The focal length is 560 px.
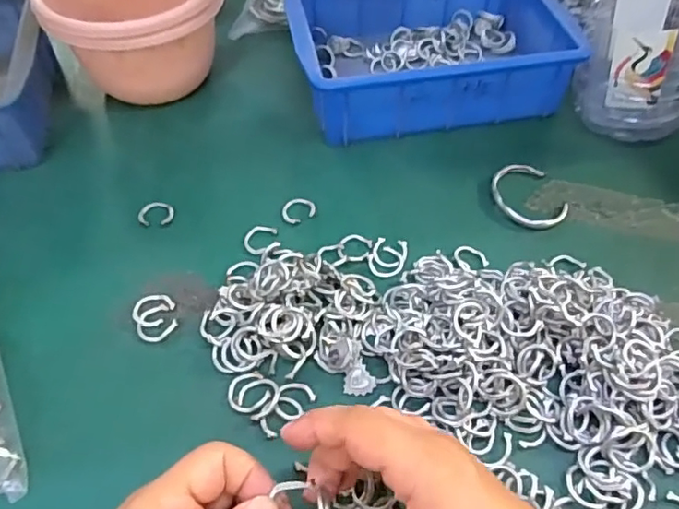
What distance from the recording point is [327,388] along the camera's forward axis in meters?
0.35

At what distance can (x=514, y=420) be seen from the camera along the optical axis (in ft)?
1.10

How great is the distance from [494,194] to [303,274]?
17.2cm

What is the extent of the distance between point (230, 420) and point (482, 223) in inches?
9.29

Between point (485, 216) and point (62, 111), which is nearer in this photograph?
point (485, 216)

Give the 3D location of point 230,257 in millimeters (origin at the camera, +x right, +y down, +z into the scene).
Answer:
(-80, 2, 414)

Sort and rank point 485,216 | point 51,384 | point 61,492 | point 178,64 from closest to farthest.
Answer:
point 61,492
point 51,384
point 485,216
point 178,64

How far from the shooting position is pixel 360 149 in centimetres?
48.4

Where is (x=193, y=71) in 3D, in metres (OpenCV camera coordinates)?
(-0.131, -0.164, 0.501)

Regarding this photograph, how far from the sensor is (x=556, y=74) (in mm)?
467

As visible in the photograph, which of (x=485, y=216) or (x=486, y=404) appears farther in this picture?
(x=485, y=216)

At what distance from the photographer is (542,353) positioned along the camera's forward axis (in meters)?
0.34

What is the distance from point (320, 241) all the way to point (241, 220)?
0.07 metres

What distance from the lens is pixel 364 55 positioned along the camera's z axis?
554 millimetres

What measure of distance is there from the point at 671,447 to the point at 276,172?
34.0 cm

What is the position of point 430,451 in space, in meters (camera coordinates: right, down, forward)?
(0.038, 0.083, 0.236)

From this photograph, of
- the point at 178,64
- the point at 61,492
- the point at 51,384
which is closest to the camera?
the point at 61,492

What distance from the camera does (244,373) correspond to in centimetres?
35.7

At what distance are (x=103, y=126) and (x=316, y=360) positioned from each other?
30.8cm

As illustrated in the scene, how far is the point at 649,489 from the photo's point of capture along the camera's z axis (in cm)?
30.6

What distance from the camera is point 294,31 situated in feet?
1.56

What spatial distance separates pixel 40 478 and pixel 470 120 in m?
0.41

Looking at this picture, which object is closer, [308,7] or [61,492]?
[61,492]
